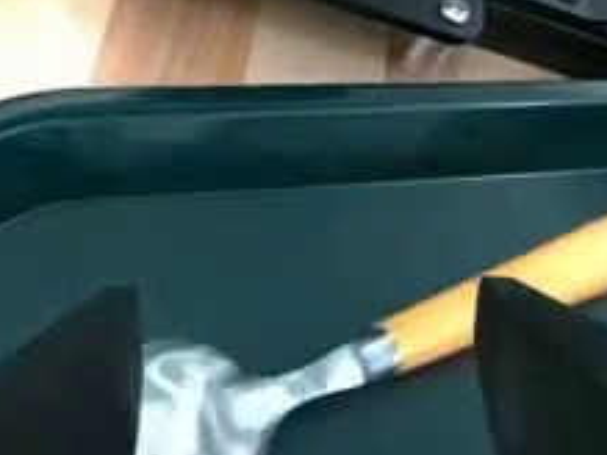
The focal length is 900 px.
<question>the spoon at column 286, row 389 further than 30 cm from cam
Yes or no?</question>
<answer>No.</answer>
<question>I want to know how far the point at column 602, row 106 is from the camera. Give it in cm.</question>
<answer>28.3 cm.</answer>
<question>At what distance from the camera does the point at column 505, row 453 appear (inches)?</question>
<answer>4.0 in.</answer>
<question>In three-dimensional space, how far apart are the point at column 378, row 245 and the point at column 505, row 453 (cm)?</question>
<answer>15.3 cm.</answer>
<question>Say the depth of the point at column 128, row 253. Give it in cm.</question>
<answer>22.3 cm.</answer>
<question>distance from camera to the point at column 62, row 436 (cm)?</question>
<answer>7.2 cm.</answer>
